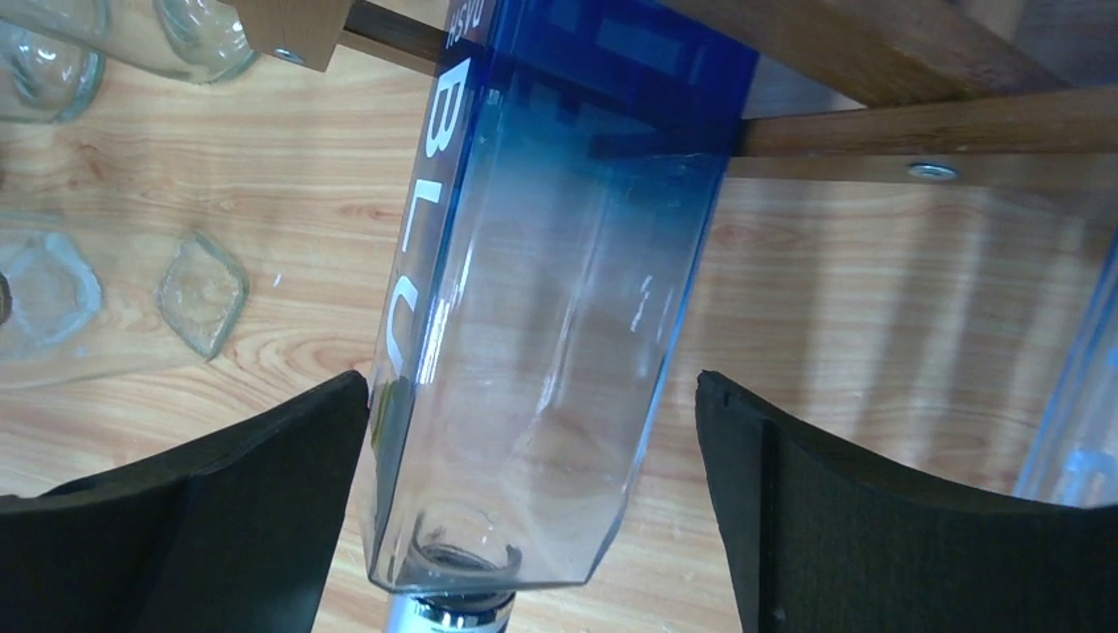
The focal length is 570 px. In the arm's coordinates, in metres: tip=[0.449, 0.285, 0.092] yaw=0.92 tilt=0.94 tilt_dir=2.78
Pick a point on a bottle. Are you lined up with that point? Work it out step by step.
Bottle: pixel (176, 38)
Spot straight below the gripper: (531, 387)
Gap right in the picture ≈ -0.194 m
Gap up in the picture ≈ 0.146 m
Picture right, in the arm's axes = (cos(yaw), sin(yaw)) = (cos(0.92), sin(0.92)) = (0.606, 0.796)
Picture up, in the arm's axes = (-sin(yaw), cos(yaw)) = (-0.796, 0.606)
Move = gap right × picture right + gap up × picture up = -0.194 × (0.606, 0.796) + 0.146 × (-0.796, 0.606) = (-0.234, -0.066) m
Target = tip + move = (0.449, 0.285) + (-0.234, -0.066) = (0.215, 0.219) m
Distance to move = √((-0.234)² + (-0.066)²) = 0.243 m
Lined up (within 0.02 m)? 0.243 ≥ 0.02, so no
